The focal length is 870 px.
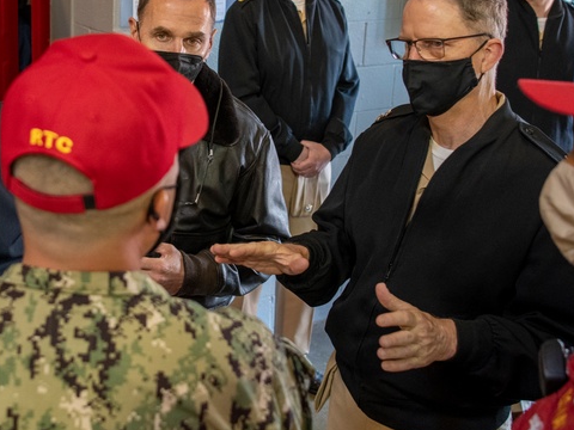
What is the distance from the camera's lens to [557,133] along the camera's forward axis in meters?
3.96

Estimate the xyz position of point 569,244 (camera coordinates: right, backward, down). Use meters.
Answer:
(0.45, -1.48, 0.05)

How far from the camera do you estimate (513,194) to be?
2.05 meters

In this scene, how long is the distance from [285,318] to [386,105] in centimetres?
140

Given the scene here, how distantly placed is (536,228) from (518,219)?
0.14 feet

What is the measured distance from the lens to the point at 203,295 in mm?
2534

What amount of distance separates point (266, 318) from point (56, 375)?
10.6ft

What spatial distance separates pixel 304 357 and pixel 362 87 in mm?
3459

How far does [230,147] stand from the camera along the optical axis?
251 cm

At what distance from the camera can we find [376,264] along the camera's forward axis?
2.20 meters

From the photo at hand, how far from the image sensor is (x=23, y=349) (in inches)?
42.9

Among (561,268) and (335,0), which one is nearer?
(561,268)

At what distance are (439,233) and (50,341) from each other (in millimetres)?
1204

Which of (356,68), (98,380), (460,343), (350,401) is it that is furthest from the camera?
(356,68)

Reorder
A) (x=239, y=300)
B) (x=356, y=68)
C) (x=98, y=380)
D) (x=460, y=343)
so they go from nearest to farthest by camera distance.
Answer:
1. (x=98, y=380)
2. (x=460, y=343)
3. (x=239, y=300)
4. (x=356, y=68)

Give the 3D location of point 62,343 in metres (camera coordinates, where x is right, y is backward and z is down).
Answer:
(-0.29, -1.10, 0.17)

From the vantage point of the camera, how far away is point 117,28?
12.1 feet

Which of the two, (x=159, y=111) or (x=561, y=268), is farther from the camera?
(x=561, y=268)

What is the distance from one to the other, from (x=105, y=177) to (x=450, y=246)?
3.84ft

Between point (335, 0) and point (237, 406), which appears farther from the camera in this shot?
point (335, 0)

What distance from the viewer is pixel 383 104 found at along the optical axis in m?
4.85

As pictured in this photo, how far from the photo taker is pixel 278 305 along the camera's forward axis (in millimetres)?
4242

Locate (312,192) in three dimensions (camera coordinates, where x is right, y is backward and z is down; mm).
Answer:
(116, -4142, -105)
